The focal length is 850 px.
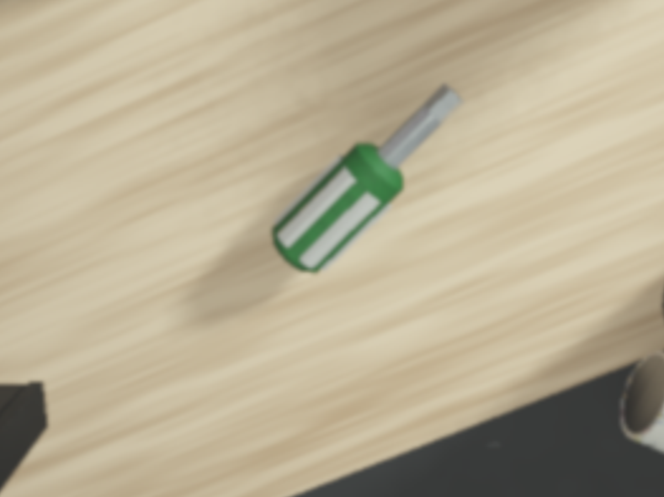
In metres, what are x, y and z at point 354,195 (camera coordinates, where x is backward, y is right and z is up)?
(-0.274, 0.007, 0.017)

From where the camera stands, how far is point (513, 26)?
27.4cm

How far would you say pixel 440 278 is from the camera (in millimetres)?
306

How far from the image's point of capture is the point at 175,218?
1.001 ft

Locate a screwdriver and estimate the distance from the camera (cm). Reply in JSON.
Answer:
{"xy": [354, 190], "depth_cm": 27.3}

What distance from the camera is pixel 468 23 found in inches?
10.82

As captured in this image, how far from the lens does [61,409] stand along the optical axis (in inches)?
13.16

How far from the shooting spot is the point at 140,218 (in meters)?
0.306

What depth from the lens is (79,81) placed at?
29.1 centimetres

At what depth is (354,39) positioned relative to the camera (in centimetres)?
27.9
